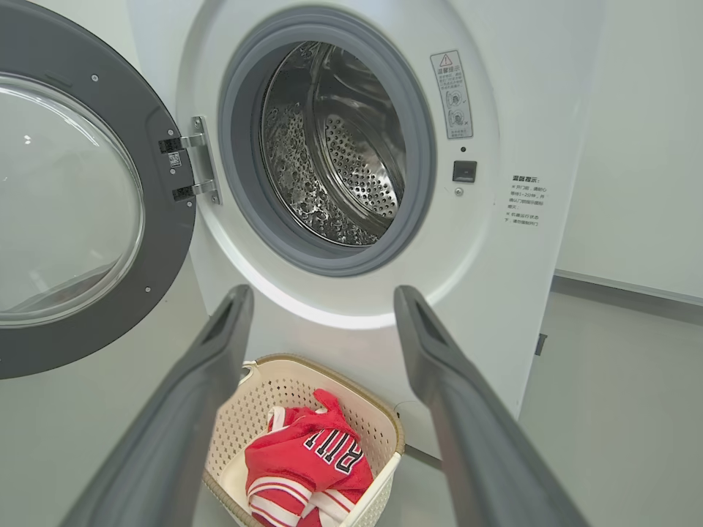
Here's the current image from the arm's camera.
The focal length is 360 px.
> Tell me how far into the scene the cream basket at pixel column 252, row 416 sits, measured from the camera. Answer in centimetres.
59.4 cm.
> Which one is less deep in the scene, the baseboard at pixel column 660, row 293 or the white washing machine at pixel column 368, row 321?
The white washing machine.
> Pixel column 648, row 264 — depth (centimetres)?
87.5 cm.
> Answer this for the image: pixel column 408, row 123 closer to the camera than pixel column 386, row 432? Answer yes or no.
Yes.
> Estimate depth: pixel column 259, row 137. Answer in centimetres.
55.2 cm.
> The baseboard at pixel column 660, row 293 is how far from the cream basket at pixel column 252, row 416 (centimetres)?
96.1 cm.
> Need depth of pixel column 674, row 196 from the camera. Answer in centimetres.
80.8 cm.
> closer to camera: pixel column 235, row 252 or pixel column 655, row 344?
Pixel column 235, row 252.
